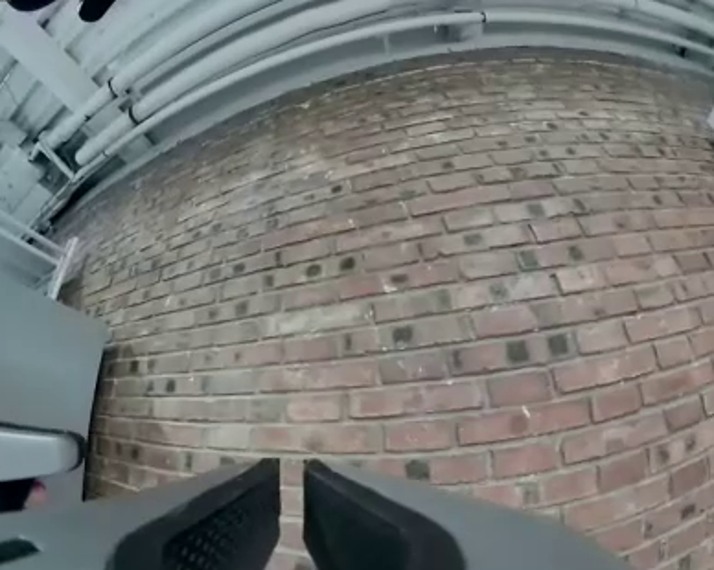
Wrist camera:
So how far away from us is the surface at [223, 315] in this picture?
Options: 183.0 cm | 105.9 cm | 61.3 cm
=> 61.3 cm
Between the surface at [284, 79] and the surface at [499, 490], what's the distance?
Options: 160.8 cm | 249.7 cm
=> 160.8 cm
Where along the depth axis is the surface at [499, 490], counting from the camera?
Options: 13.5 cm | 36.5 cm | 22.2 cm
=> 36.5 cm
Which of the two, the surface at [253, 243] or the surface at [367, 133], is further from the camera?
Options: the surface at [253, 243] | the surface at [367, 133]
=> the surface at [367, 133]
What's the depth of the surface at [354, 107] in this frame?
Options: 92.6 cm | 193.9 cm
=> 92.6 cm
